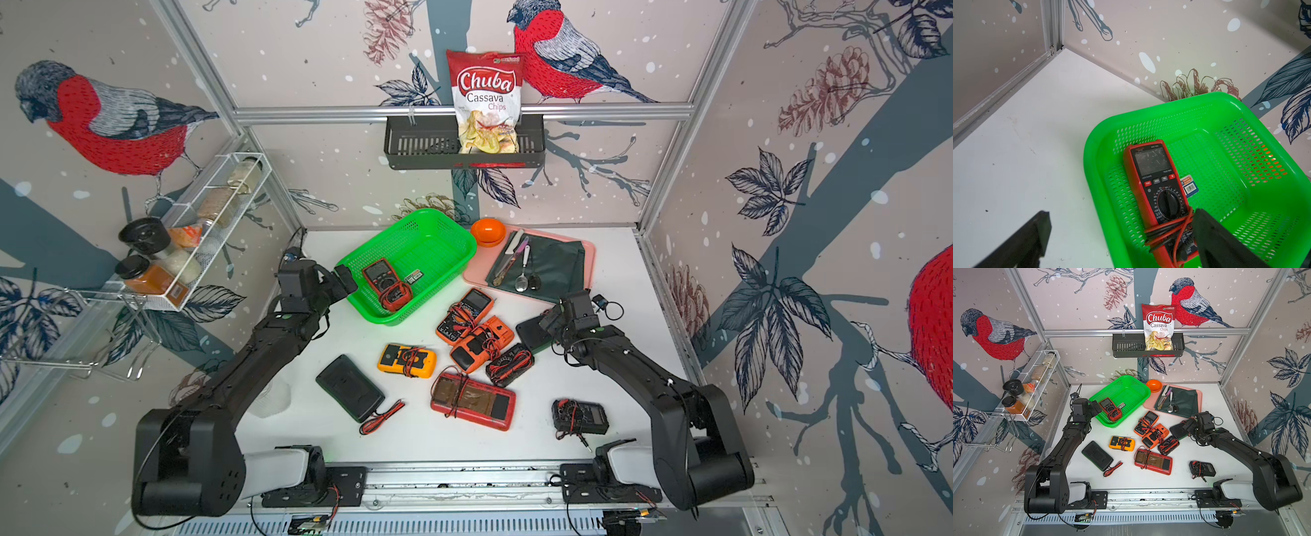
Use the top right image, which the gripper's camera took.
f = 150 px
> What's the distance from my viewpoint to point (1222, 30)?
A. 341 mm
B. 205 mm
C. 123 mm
A
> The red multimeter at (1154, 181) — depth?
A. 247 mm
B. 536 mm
A
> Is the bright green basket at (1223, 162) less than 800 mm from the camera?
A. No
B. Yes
B
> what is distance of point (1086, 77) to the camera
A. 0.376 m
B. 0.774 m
A
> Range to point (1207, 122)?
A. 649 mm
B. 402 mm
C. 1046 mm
B
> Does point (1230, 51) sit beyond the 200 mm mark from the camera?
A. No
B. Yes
B
